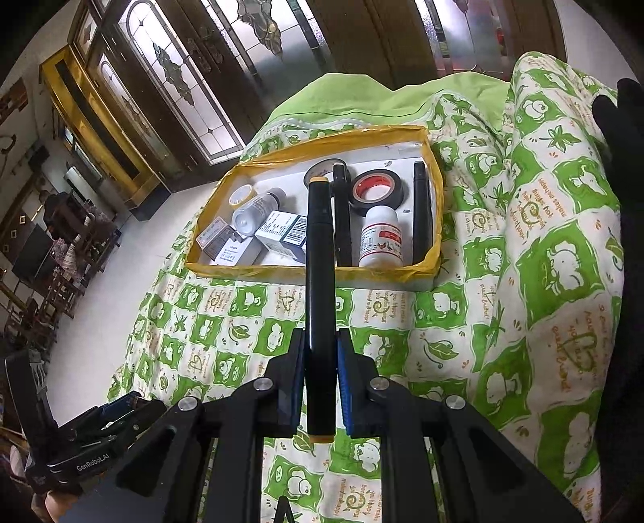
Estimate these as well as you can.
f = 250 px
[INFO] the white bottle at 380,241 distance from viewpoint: 18.6 cm
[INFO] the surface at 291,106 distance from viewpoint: 36.1 cm
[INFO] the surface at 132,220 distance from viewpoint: 257.8 cm
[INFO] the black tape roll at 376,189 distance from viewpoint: 26.7 cm
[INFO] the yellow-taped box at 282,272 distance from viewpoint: 21.5 cm
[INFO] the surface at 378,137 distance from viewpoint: 26.4 cm
